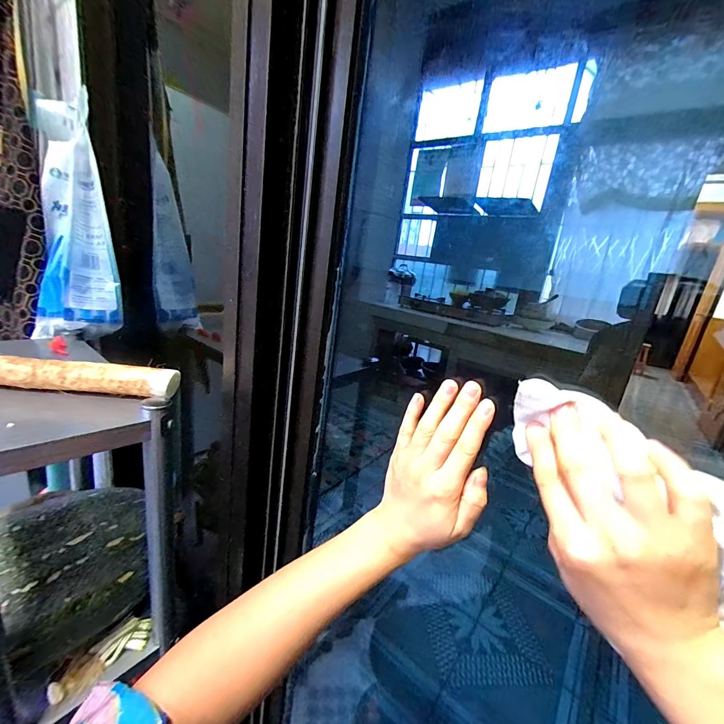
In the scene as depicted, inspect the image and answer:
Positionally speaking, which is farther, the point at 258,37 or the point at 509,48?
the point at 509,48

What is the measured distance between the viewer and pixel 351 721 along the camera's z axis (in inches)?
29.77

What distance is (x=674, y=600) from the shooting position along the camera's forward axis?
0.19 meters

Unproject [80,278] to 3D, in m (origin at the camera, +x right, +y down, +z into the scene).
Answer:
(-0.479, -0.142, 0.578)

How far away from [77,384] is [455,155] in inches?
99.00

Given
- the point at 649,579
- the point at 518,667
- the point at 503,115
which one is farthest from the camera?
the point at 503,115

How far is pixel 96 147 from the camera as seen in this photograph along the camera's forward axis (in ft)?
1.91

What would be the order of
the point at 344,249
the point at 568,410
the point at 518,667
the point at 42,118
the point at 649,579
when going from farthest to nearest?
the point at 518,667 > the point at 42,118 > the point at 344,249 > the point at 568,410 > the point at 649,579

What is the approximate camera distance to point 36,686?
0.40m

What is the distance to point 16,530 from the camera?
42.7cm

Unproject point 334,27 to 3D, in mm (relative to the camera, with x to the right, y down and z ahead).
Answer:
(-25, -304, 309)

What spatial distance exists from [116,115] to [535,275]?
220.4cm

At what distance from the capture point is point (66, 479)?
2.150 ft

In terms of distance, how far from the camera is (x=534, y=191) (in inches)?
82.73

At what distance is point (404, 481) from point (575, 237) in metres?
2.18

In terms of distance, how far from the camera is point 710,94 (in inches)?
60.35

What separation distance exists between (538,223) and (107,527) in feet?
7.95

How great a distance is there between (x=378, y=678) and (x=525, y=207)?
93.40 inches

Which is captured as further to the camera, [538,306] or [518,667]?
[538,306]

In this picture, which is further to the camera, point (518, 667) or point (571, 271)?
point (571, 271)

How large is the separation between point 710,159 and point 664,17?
0.65 meters

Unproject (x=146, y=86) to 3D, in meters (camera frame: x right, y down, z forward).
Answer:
(-0.417, -0.532, 0.656)

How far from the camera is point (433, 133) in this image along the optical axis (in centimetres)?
232.6
